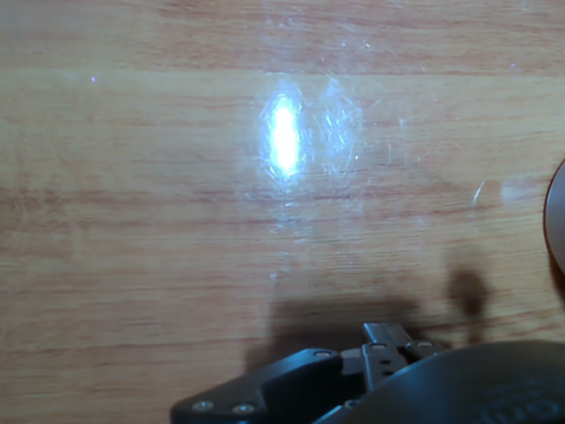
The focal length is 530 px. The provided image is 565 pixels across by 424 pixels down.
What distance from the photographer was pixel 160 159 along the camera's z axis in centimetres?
36.5

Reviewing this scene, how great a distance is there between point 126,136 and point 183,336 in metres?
0.142

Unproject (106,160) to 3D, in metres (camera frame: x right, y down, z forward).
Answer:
(-0.120, -0.035, 0.366)

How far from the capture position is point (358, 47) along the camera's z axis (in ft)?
1.186

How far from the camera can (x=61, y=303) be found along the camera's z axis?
366 millimetres

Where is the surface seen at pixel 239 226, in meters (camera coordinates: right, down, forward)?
(-0.029, 0.010, 0.363)

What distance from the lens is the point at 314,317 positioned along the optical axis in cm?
36.2

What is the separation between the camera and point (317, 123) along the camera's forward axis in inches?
14.25

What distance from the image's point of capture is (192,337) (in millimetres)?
363

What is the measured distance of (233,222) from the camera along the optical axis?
1.191 feet

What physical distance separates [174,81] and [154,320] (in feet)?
0.536

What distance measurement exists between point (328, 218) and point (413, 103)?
97 mm

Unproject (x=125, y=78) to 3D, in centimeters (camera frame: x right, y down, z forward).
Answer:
(-10.7, -9.1, 36.5)

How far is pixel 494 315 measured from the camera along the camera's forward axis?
360mm

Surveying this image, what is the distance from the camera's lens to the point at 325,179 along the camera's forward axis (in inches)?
14.25

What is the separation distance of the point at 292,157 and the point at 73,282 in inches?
6.75

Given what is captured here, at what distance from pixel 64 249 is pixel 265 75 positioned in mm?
181

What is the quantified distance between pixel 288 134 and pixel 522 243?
174mm
